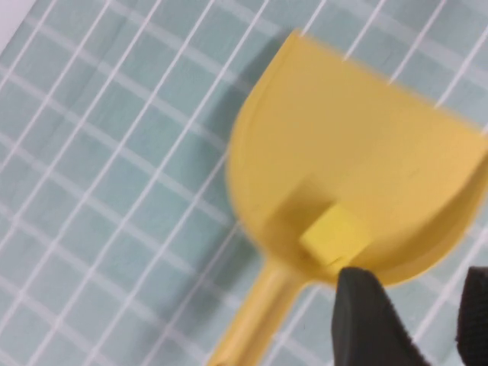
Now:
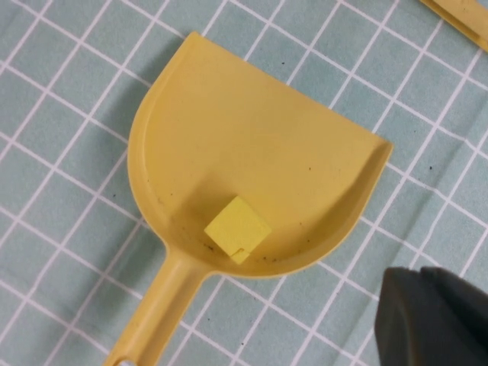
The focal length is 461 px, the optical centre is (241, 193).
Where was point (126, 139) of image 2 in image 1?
[226, 144]
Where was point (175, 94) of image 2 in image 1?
[274, 99]
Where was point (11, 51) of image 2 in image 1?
[119, 59]
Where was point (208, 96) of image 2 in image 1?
[307, 100]
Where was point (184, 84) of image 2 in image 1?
[283, 88]
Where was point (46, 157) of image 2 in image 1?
[150, 161]
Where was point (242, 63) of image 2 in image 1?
[344, 65]
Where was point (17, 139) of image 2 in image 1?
[125, 143]
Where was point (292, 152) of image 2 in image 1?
[396, 158]
